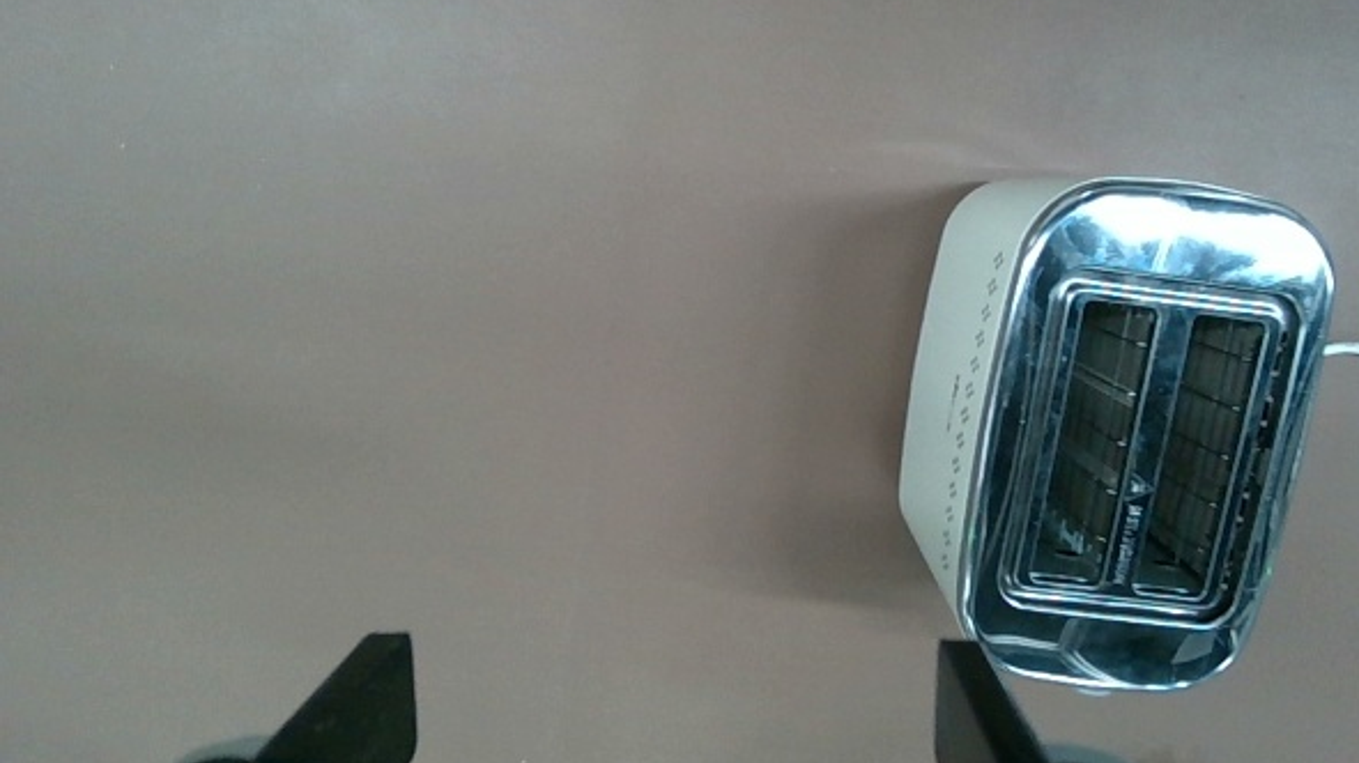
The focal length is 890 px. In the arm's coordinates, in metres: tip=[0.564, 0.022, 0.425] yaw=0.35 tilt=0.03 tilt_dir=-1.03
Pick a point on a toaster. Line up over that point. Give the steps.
Toaster: at (1127, 329)
Where the gripper would land: (715, 331)
Error right in the picture ≈ 0.197 m
Error up in the picture ≈ 0.022 m
Picture right, in the arm's axes = (cos(yaw), sin(yaw)) = (cos(0.35), sin(0.35)) = (0.939, 0.343)
Picture up, in the arm's axes = (-sin(yaw), cos(yaw)) = (-0.343, 0.939)
Move = error right × picture right + error up × picture up = 0.197 × (0.939, 0.343) + 0.022 × (-0.343, 0.939) = (0.177, 0.088) m
New position = tip + move = (0.564, 0.022) + (0.177, 0.088) = (0.741, 0.110) m
Distance to move = √(0.177² + 0.088²) = 0.198 m
Already lined up (within 0.02 m)? 0.198 ≥ 0.02, so no
